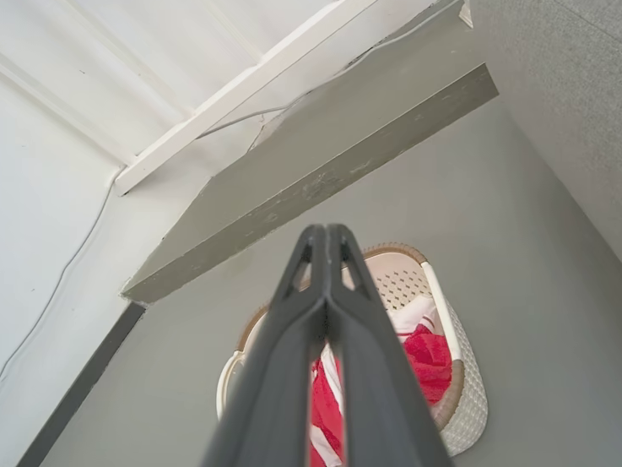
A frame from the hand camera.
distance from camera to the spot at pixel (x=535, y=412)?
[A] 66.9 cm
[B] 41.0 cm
[B]
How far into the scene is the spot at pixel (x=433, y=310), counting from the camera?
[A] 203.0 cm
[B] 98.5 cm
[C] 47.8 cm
[C]
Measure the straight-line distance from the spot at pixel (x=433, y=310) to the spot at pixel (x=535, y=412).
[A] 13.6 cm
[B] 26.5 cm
[A]
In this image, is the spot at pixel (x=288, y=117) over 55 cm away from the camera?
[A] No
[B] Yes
[B]
